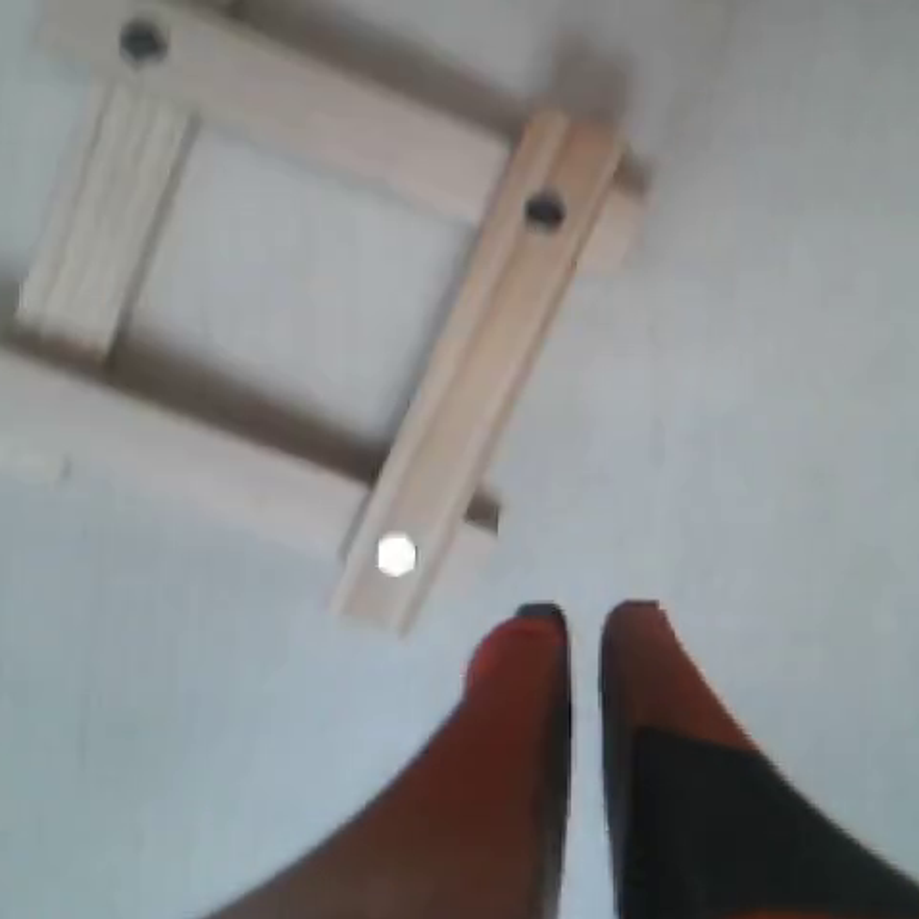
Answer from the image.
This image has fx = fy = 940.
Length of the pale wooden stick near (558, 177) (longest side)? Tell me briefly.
Approximately 100 millimetres.
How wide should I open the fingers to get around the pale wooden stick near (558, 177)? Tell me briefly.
Something like 17 millimetres.
